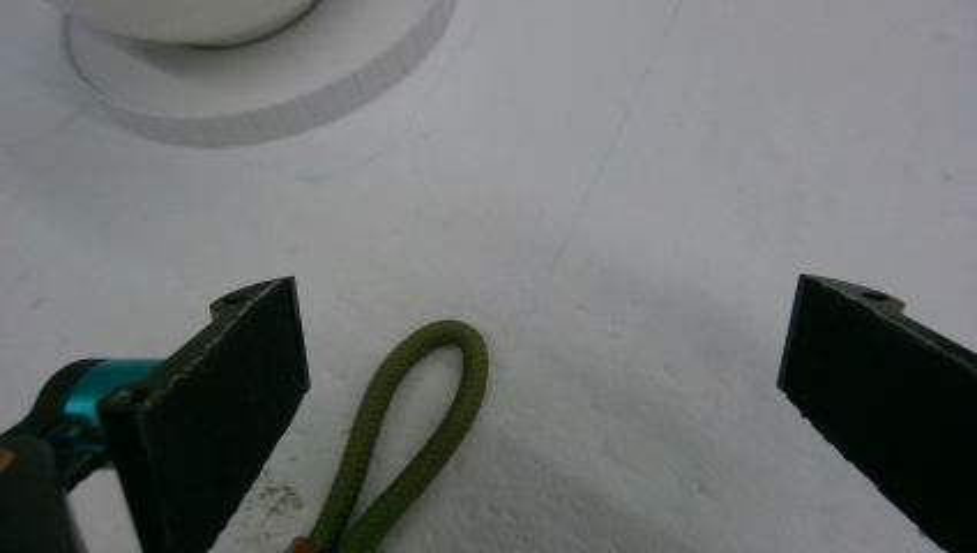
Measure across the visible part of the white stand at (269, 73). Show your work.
Real span ≈ 12.7 cm
Edges: (92, 88), (418, 61)
Apparent span = √((418 − 92)² + (88 − 61)²) = 327 px
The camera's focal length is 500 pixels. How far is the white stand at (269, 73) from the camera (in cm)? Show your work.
Depth = focal length × real span ÷ apparent span = 500 × 12.7 ÷ 327 = 19.4 cm
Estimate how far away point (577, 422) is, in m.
0.13
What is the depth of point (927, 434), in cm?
6.5
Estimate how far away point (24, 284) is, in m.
0.17
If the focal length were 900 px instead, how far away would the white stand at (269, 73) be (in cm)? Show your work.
Depth = focal length × real span ÷ apparent span = 900 × 12.7 ÷ 327 = 35.0 cm
